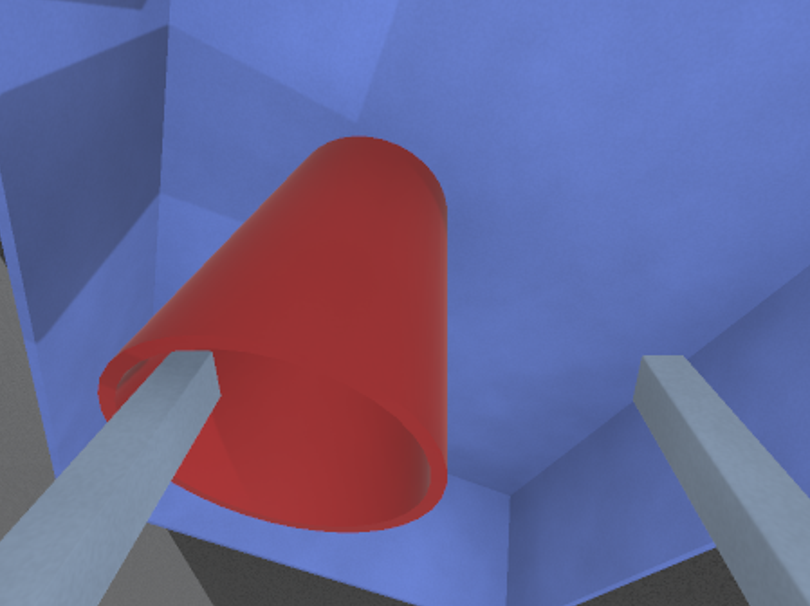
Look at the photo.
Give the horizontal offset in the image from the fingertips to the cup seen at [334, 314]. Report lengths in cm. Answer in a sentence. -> I'd say 1.5 cm to the left.
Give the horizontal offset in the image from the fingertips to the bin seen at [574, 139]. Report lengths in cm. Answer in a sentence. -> I'd say 3.7 cm to the right.
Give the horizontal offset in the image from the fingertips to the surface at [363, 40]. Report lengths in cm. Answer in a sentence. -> I'd say 1.5 cm to the left.
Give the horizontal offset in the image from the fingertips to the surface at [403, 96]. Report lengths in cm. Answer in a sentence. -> I'd say 0.6 cm to the left.
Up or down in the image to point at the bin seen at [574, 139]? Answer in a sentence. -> Nudge it up.
